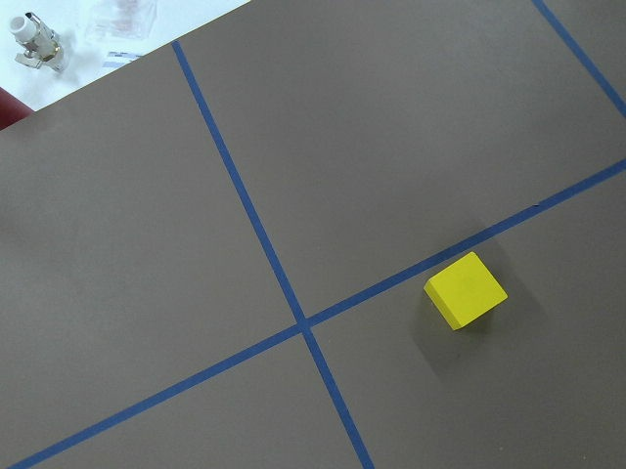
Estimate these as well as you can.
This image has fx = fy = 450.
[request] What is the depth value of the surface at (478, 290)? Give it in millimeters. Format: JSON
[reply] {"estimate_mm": 405}
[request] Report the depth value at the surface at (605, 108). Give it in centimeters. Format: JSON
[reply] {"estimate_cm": 48.0}
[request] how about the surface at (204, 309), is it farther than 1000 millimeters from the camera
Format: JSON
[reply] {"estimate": false}
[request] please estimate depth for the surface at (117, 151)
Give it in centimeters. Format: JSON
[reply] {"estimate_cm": 55.2}
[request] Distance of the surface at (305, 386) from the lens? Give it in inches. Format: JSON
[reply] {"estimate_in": 17.8}
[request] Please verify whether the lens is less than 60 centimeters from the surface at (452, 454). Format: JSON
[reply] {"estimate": true}
